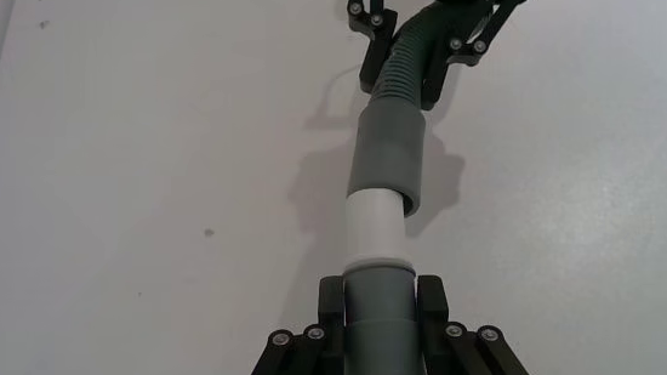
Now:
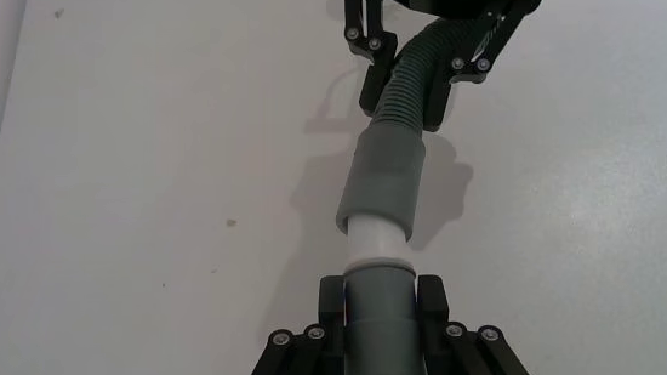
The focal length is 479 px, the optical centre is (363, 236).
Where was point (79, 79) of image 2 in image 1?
[61, 89]
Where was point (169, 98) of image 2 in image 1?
[150, 111]
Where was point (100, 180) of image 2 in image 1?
[77, 189]
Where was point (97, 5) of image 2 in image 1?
[83, 17]
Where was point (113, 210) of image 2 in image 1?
[89, 219]
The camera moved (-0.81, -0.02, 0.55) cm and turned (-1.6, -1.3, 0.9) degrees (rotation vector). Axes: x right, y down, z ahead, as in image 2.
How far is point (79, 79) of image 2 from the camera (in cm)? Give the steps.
Match in image 1: (61, 89)
Lens distortion: small
Without the rotation = (61, 89) rotated by (1.6, 1.3, -0.9) degrees = (71, 81)
Disparity in x = 71 − 79 = -8 px, too small to triangulate
Estimated depth ≈ 29.7 cm
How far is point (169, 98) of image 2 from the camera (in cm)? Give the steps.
Match in image 1: (150, 111)
Lens distortion: small
Without the rotation = (150, 111) rotated by (1.6, 1.3, -0.9) degrees = (159, 101)
Disparity in x = 159 − 169 = -10 px
Pixels from centre = 159 − 363 = -204 px
Depth = (focal length × move right − pixels from centre × move ahead) / disparity = (479 × (-0.81) − (-204) × 0.55) / (-10) = (-387.99 − (-112.2)) / (-10) = -275.79 / (-10) = 27.6 cm
